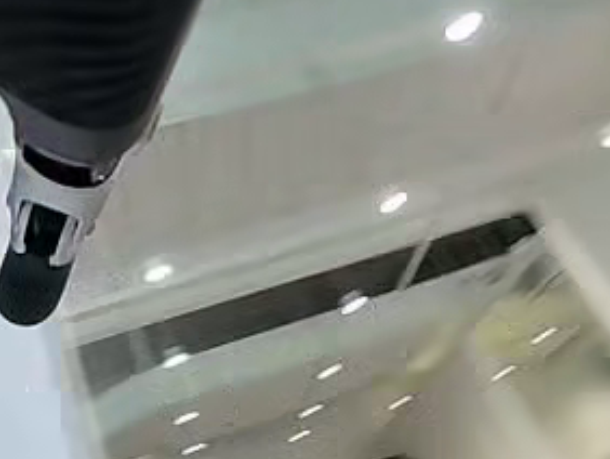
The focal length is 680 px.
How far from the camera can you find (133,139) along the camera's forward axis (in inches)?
3.28

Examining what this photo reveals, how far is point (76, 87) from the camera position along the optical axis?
0.214ft

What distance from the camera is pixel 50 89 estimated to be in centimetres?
6.5

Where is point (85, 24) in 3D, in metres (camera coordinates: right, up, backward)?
(-0.019, 0.018, -0.057)

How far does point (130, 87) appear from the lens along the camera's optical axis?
0.067 meters

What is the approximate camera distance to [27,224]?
0.404 ft

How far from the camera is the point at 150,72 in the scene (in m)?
0.067

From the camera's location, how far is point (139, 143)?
0.305 feet

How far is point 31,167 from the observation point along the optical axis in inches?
4.24

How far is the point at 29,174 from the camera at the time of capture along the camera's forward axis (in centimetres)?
11.0
